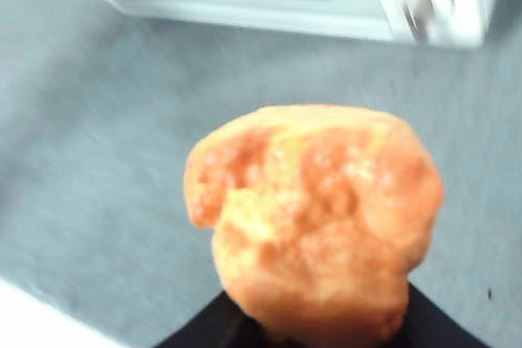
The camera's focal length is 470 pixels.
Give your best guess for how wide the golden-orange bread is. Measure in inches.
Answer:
roughly 1.8 inches
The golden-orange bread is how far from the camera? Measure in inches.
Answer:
That's 3.1 inches.
